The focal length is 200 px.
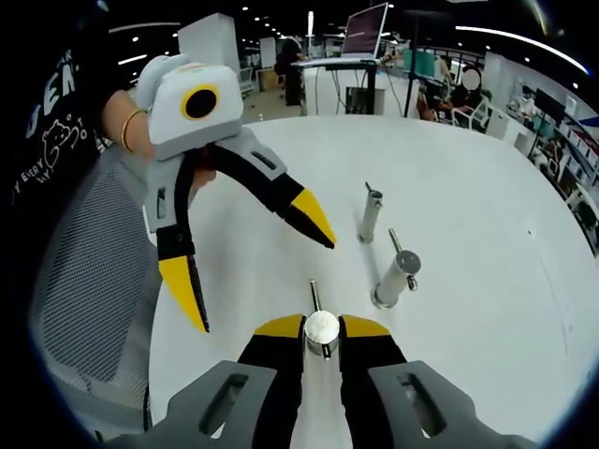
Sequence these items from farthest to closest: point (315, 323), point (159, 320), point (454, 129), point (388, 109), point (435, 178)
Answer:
1. point (388, 109)
2. point (454, 129)
3. point (435, 178)
4. point (159, 320)
5. point (315, 323)

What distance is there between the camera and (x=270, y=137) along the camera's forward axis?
0.406 meters

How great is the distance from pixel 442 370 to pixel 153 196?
0.272 m

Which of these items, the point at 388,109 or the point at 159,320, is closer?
the point at 159,320

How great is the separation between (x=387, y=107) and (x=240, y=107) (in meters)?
2.143

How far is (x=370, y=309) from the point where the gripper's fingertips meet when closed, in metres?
0.062

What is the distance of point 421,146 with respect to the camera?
373mm

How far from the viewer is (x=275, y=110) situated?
2977mm

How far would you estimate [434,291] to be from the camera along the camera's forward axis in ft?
0.548

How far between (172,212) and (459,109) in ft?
8.103

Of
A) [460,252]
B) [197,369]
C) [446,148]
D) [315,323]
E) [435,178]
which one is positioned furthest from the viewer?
[446,148]

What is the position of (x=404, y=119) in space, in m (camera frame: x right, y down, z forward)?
(0.286, -0.337, 0.499)

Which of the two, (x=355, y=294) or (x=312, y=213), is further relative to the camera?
(x=355, y=294)

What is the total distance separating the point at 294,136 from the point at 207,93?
33.8cm

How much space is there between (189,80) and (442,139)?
0.560 metres

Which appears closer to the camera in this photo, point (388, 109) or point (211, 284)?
point (211, 284)

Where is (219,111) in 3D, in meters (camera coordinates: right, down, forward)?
(-0.066, -0.083, 0.112)

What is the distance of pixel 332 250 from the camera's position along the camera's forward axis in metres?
0.208

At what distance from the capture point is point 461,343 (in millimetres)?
125

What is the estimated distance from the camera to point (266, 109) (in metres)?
3.105

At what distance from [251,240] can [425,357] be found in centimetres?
21.8

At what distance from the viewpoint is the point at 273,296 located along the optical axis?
0.580 ft

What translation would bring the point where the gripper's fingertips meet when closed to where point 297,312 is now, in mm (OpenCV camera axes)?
(-18, 14, 40)

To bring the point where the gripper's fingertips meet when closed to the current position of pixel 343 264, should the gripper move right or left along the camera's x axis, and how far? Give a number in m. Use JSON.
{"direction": "right", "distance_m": 0.027}

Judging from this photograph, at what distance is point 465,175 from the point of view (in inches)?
11.90

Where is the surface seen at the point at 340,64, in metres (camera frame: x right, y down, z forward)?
(0.085, -0.501, 0.447)

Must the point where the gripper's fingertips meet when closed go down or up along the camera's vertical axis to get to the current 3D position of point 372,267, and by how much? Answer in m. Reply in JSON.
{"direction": "up", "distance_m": 0.022}
